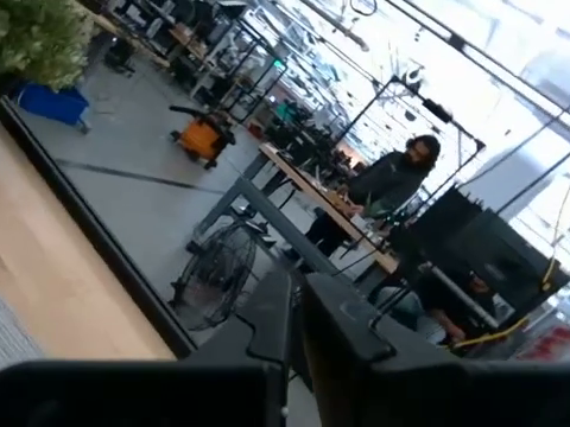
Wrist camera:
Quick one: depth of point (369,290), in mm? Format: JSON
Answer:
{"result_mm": 2422}
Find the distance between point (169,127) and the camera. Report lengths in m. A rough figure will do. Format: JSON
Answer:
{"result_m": 3.76}
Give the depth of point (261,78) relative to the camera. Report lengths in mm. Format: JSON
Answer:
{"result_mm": 4020}
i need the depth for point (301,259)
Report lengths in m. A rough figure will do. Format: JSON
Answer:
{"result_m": 2.55}
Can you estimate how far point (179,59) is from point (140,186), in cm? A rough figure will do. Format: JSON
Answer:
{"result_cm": 225}
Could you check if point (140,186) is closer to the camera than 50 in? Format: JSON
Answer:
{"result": false}
